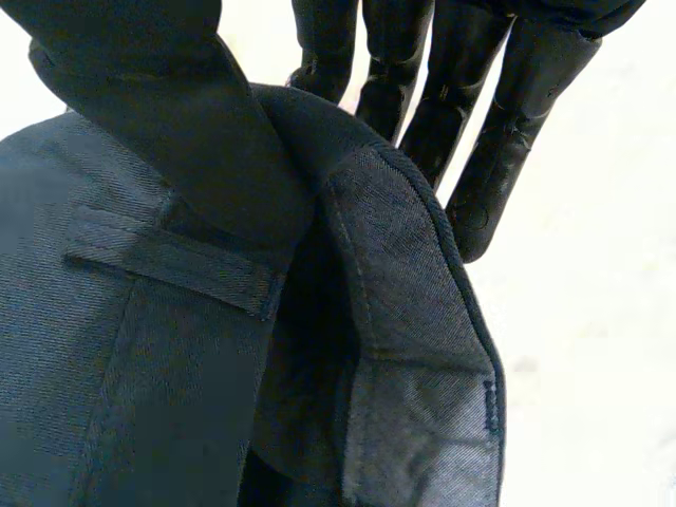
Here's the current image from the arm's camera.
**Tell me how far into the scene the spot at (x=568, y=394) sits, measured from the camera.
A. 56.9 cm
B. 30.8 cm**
A.

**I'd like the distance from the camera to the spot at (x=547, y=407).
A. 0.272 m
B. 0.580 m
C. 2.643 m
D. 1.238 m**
B.

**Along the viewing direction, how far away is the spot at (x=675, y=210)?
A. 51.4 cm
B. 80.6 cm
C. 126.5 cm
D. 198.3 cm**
A.

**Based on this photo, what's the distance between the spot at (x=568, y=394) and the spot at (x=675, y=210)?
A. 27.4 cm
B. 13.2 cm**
A.

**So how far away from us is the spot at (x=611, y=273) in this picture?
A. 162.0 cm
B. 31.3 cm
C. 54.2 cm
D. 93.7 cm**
C.

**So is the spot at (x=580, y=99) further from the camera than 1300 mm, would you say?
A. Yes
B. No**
B.

